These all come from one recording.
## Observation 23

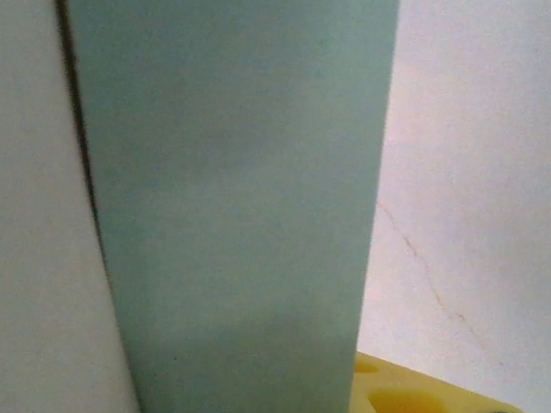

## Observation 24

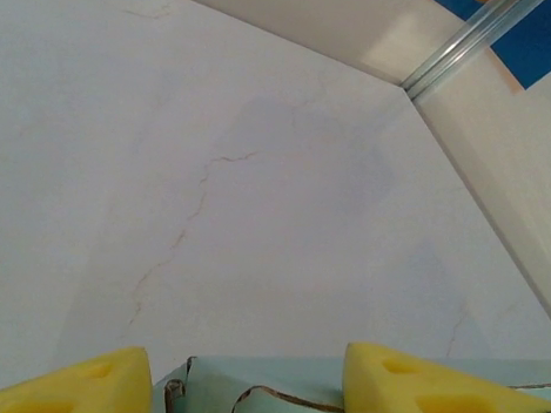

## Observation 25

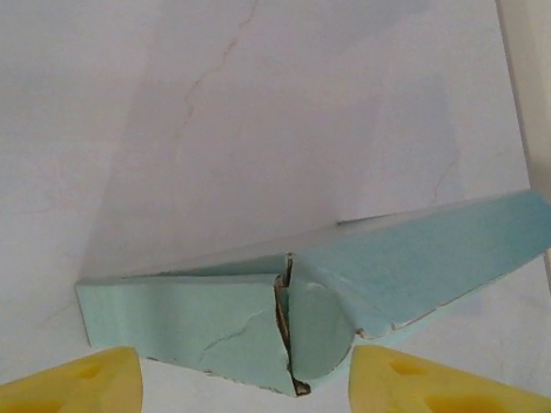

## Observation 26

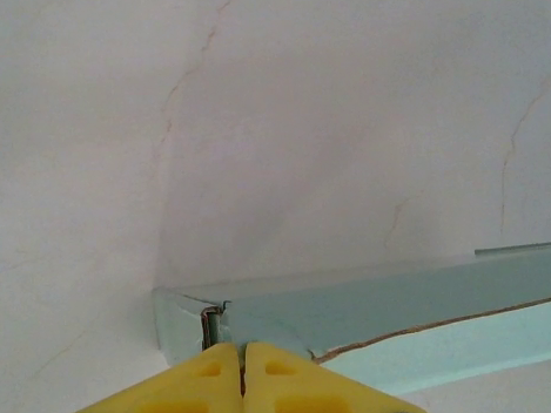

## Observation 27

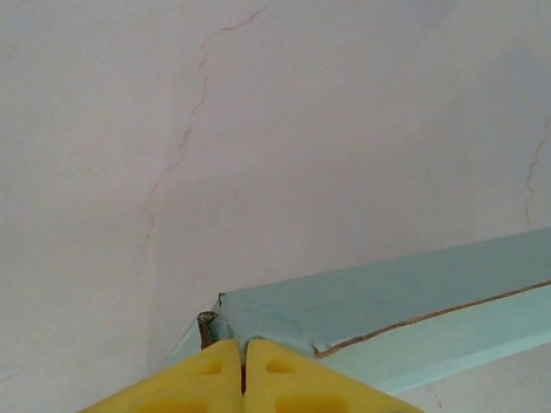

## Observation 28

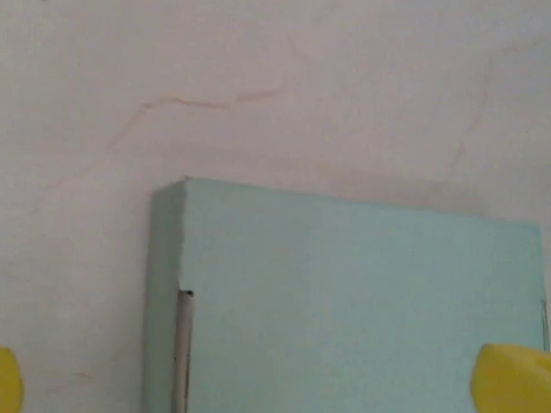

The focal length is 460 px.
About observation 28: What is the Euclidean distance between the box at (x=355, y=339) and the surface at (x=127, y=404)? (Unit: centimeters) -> 9.3 cm
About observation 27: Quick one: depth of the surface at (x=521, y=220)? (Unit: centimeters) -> 34.8 cm
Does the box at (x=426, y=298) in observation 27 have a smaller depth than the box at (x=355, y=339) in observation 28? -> yes
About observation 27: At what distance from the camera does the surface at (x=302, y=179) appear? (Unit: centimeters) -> 29.6 cm
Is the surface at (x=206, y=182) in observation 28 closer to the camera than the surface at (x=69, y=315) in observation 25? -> yes
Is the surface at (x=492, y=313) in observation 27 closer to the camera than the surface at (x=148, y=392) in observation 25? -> yes
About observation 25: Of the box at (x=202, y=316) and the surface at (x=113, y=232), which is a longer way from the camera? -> the surface at (x=113, y=232)
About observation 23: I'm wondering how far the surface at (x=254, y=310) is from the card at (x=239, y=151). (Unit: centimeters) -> 2.1 cm
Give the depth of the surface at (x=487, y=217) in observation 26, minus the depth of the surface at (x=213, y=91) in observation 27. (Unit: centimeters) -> 6.0 cm
